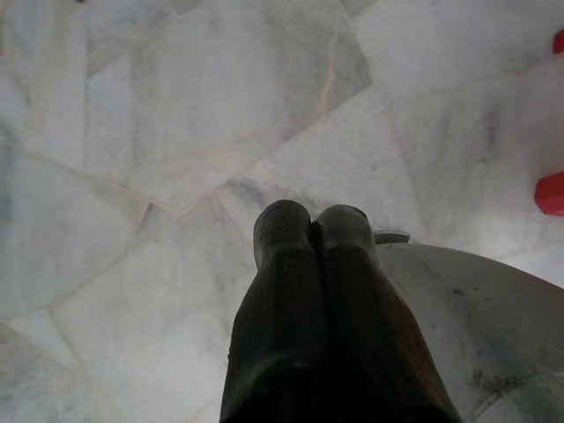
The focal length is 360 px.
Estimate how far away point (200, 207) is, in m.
0.668
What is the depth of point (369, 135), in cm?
65.2
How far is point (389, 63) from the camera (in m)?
0.658
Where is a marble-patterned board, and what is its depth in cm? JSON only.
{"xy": [232, 78], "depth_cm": 67.8}
